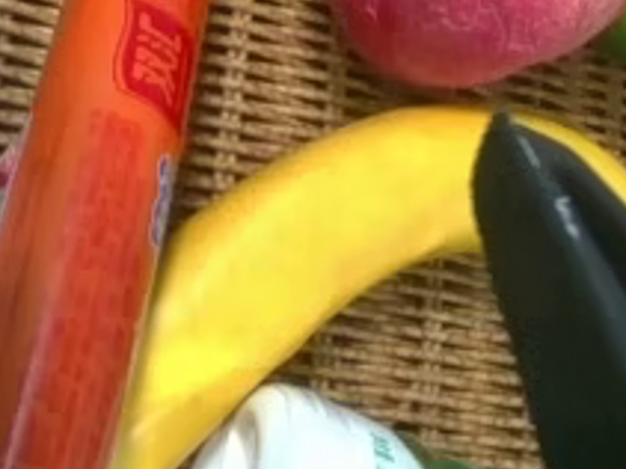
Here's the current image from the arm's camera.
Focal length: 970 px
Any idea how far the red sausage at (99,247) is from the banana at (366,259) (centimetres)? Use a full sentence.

The red sausage at (99,247) and the banana at (366,259) sit about 6.3 cm from each other.

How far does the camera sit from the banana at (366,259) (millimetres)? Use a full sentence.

From the viewpoint of this photo, the banana at (366,259) is 199 mm away.

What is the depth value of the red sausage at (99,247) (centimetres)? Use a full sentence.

The depth of the red sausage at (99,247) is 15.6 cm.

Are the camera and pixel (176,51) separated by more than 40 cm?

No.

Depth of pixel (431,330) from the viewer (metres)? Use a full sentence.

Along the camera's viewing axis, pixel (431,330) is 0.247 m out.

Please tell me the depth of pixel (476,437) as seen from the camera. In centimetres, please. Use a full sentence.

The z-distance from the camera to pixel (476,437) is 24.9 cm.

